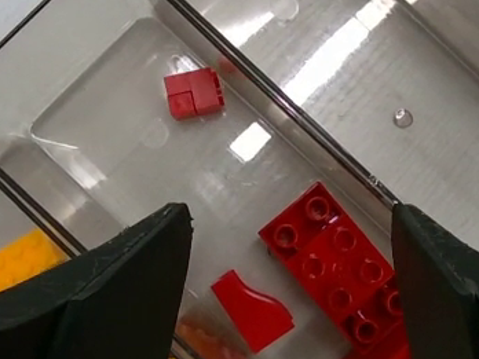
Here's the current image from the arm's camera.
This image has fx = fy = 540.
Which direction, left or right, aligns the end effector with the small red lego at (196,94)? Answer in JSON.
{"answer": "left"}
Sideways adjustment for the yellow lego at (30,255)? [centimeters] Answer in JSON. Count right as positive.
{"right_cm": -10.5}
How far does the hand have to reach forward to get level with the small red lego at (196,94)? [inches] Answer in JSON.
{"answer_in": 2.9}
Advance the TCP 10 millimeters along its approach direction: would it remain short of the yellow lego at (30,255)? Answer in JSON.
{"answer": true}
